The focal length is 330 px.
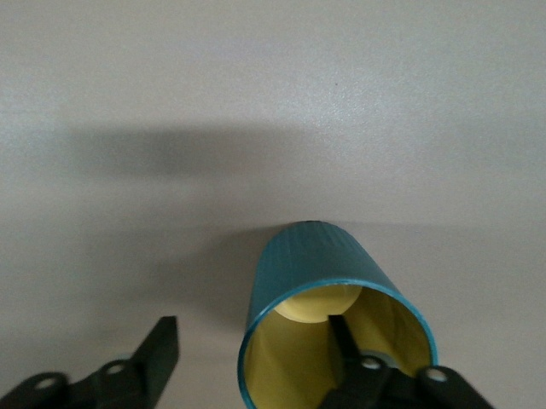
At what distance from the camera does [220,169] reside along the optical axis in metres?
0.206

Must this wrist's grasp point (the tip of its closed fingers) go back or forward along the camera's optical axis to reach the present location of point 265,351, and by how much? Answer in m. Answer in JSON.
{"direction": "forward", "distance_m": 0.020}

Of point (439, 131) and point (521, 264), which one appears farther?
point (521, 264)

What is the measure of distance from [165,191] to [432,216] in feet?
0.564

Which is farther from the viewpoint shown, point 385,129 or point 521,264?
point 521,264

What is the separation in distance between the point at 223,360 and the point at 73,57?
22.1 cm

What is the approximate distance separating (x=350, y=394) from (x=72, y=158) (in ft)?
0.668

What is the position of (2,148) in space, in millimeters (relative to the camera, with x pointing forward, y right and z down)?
(203, -169, -36)

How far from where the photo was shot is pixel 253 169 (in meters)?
0.206

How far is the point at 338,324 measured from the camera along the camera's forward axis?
0.142m

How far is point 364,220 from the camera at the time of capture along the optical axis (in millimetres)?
214

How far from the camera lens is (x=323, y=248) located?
164 mm

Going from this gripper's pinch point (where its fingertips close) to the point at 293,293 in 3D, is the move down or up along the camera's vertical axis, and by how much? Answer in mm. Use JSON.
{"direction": "up", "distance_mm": 26}

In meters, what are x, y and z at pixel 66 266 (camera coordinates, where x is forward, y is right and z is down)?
(0.222, -0.142, 0.041)

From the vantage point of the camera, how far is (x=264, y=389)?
6.19 inches

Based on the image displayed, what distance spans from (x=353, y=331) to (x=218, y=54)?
184 mm

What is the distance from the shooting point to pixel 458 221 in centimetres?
21.4

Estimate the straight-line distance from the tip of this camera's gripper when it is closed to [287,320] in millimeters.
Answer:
67

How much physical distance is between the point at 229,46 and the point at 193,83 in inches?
1.18

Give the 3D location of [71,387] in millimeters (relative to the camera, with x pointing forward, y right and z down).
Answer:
(107, -67, 60)

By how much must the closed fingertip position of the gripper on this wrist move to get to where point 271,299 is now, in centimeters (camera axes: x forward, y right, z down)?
(-3.6, 0.9, -2.3)

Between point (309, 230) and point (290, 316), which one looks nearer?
point (309, 230)

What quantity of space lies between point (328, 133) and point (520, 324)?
194 mm

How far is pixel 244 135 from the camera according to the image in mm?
201

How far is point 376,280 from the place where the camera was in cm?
13.5
